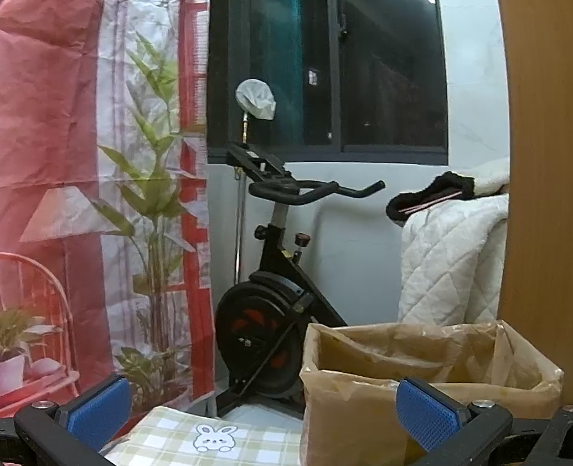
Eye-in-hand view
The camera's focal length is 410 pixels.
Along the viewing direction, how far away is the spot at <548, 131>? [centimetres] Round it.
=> 68 cm.
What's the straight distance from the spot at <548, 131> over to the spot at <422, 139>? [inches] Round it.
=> 34 in.
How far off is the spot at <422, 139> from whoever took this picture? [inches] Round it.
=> 60 in.
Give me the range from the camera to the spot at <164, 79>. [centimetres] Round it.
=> 109 cm.
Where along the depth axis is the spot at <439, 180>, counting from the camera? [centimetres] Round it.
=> 116 cm.
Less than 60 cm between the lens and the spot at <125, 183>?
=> No.
